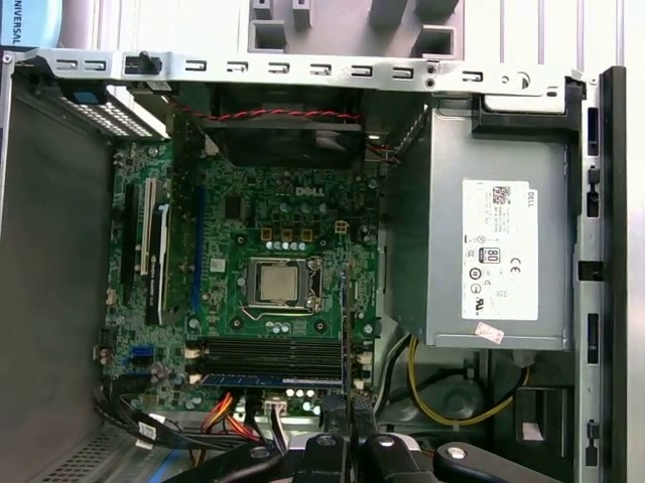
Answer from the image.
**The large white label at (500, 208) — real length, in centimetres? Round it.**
8 centimetres.

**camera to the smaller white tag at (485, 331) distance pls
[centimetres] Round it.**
22 centimetres.

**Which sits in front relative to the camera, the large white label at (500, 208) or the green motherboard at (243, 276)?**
The large white label.

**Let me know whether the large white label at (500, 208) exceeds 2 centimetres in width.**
Yes.

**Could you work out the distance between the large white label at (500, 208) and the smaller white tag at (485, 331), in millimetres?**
69 millimetres.

